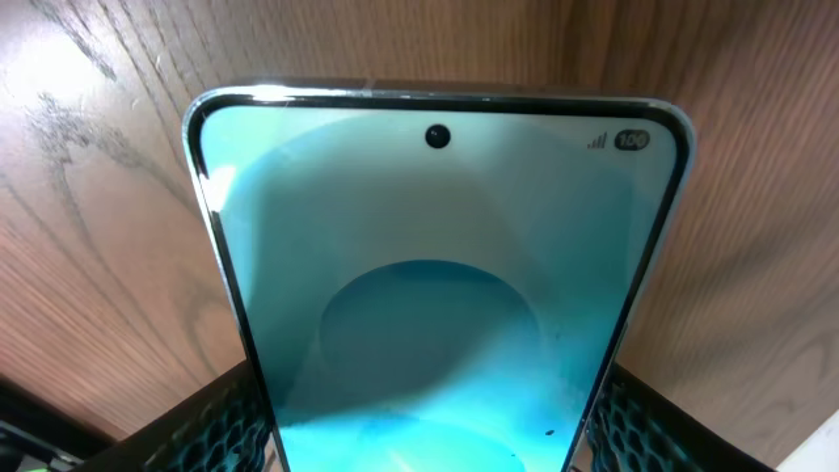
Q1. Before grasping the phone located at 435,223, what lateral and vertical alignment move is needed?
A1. 0.3 centimeters to the right and 4.4 centimeters up.

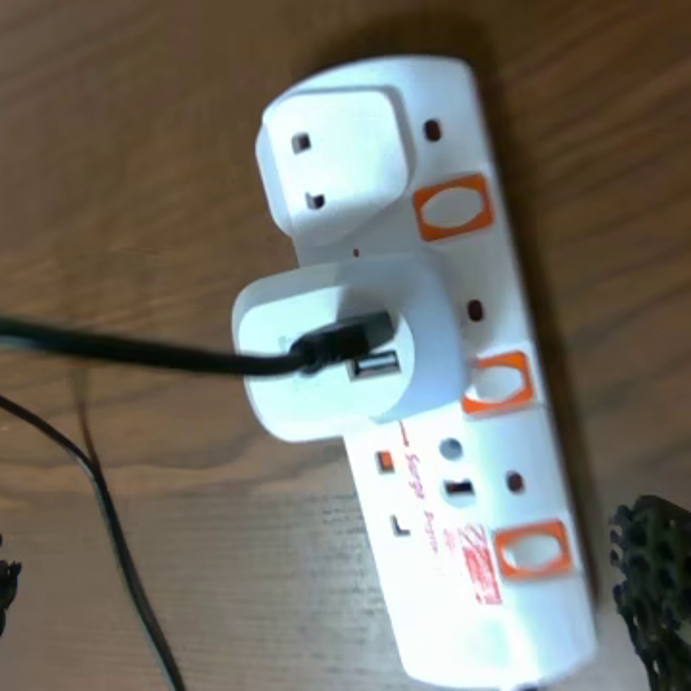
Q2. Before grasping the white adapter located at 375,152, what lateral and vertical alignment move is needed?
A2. 2.6 centimeters to the right and 4.6 centimeters up.

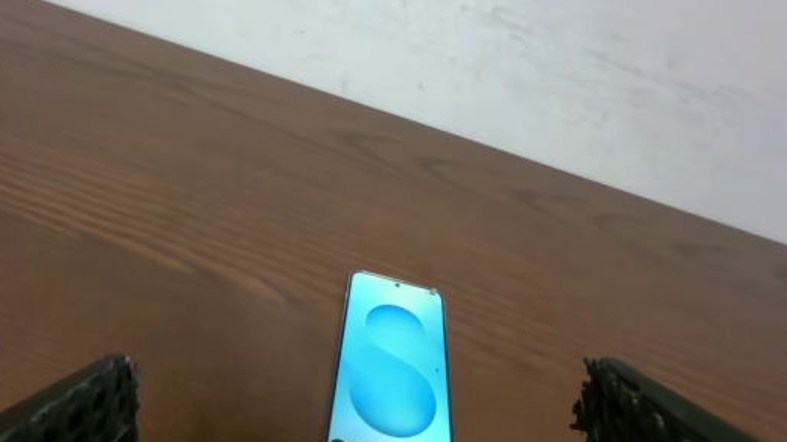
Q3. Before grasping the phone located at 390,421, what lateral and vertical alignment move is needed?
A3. 1.8 centimeters to the right and 14.4 centimeters down.

